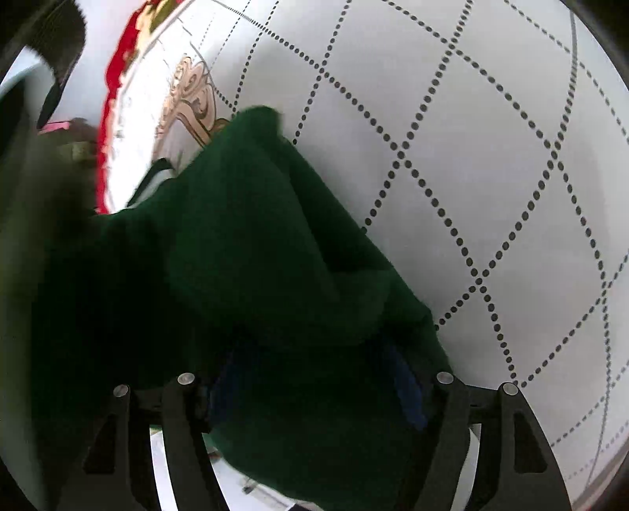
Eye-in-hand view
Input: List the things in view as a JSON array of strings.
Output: ["dark green fabric", "white cloth with dotted lines", "black gripper fingers", "red edging", "brown scroll-like decoration"]
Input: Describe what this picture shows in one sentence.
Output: A gripper with two black fingers is at a piece of dark green fabric lying against a white cloth patterned with crossing dotted lines.
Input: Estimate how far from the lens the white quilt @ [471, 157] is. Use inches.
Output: 3.3 inches
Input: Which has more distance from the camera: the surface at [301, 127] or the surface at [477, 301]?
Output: the surface at [301, 127]
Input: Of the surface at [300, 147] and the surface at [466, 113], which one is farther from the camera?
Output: the surface at [300, 147]
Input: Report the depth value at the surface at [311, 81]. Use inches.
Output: 4.6 inches
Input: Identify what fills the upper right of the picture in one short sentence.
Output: It is a white cloth with a pattern of crossing dark dotted lines.
